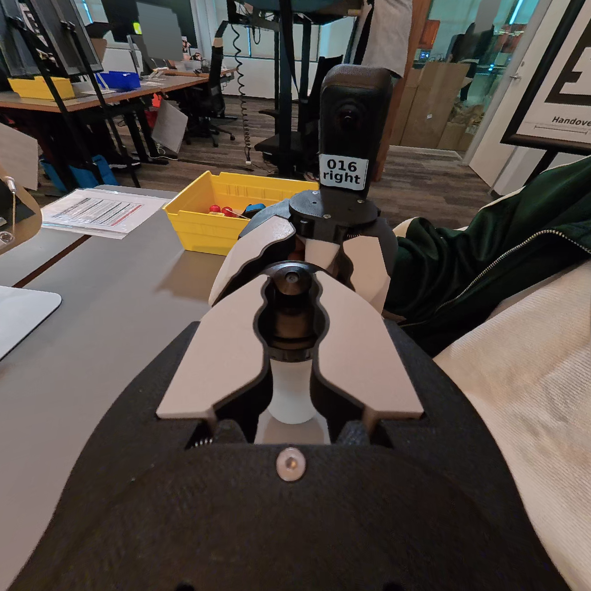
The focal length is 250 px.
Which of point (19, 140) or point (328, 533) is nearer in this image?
point (328, 533)

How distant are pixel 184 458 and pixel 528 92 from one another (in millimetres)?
978

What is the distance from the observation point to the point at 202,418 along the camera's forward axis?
0.062m

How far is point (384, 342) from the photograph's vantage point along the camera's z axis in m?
0.084

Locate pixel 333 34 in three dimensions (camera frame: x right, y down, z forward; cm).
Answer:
(73.3, -503.0, 478.1)

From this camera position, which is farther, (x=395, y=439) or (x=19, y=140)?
(x=19, y=140)

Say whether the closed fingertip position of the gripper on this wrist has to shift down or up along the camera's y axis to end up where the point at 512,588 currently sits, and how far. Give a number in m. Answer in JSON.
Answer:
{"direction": "down", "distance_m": 0.053}

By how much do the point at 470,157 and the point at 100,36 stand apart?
4047 mm

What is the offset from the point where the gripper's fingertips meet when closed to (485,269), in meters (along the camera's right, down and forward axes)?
(0.242, -0.023, 0.170)

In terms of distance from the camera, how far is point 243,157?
3.123m

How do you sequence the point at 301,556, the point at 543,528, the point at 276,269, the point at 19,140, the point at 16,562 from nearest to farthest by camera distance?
the point at 301,556
the point at 276,269
the point at 543,528
the point at 16,562
the point at 19,140

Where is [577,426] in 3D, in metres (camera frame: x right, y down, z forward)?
(0.221, 0.102, 0.194)

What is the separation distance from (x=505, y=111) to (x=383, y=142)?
1.513 metres

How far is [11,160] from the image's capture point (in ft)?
6.224

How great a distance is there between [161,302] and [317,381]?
0.445 metres

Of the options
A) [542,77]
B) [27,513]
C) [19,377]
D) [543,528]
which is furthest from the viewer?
[542,77]

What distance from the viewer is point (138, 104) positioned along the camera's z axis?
2257mm

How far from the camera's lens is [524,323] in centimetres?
25.0

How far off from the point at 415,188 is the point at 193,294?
297.8 cm

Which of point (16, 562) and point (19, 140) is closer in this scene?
point (16, 562)

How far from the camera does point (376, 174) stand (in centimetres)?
276.0

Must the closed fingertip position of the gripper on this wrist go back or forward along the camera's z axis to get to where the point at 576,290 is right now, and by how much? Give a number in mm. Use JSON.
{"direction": "forward", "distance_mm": 83}

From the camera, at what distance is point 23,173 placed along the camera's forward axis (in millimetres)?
1950

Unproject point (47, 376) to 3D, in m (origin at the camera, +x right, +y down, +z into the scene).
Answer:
(-0.338, 0.111, 0.338)

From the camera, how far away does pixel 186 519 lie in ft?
0.141

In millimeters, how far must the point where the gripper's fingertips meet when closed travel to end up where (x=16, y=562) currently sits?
356

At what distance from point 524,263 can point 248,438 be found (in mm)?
372
